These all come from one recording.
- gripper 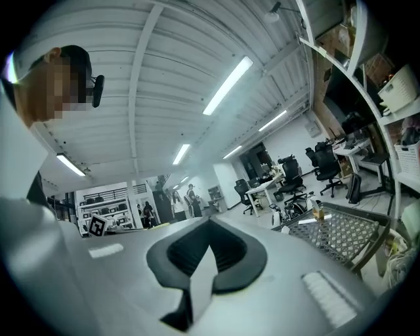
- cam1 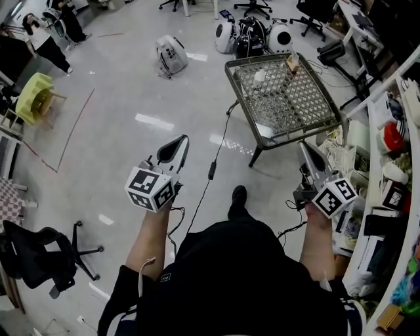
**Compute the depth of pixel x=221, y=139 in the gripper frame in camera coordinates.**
~3.91 m

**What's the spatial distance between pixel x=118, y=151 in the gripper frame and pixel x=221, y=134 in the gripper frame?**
~3.33 m

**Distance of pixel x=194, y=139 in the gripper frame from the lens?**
~3.25 m

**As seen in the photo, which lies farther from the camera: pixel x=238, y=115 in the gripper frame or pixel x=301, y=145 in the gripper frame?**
Pixel x=301, y=145 in the gripper frame

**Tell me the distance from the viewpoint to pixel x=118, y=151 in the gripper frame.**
~2.13 m

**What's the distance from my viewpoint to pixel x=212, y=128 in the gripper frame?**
~2.76 m

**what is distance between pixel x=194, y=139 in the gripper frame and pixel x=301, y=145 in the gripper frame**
~4.62 m

